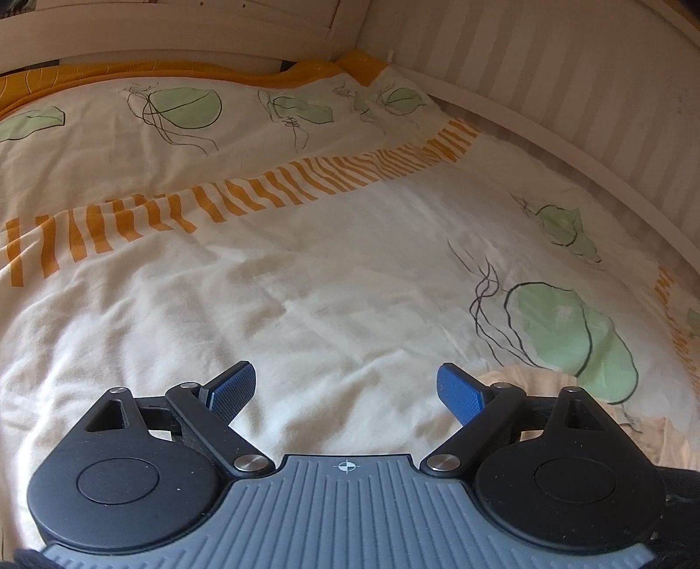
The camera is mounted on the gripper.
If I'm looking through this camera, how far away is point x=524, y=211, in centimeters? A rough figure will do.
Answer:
69cm.
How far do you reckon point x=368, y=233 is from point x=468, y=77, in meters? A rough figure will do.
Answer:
0.91m.
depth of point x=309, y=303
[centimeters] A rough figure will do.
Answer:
24cm.
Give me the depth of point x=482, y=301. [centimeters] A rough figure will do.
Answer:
33cm.
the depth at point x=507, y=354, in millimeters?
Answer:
272mm.
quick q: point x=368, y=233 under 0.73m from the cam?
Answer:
Yes.
